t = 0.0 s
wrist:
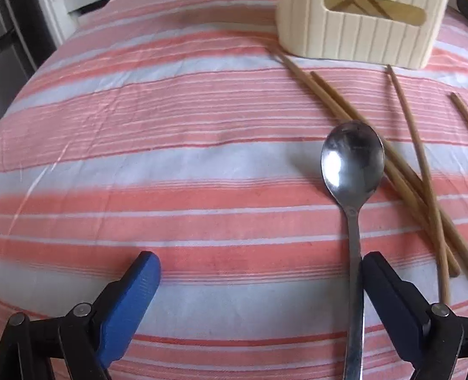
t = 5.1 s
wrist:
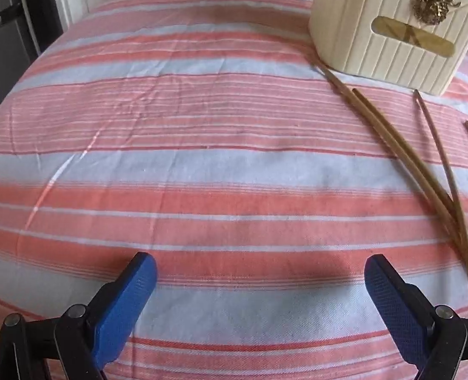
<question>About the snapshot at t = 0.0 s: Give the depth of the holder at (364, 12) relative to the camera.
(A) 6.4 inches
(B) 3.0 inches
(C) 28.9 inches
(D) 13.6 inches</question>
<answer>A</answer>
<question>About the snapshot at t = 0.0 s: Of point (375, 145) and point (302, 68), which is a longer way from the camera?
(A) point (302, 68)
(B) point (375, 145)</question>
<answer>A</answer>
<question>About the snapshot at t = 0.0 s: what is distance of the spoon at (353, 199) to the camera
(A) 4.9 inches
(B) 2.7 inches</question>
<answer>A</answer>
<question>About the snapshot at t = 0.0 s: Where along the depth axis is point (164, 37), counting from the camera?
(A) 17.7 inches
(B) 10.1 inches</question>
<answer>B</answer>
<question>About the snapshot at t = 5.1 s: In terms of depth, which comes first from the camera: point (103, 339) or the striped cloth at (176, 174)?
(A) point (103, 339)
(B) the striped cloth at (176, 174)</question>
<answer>A</answer>
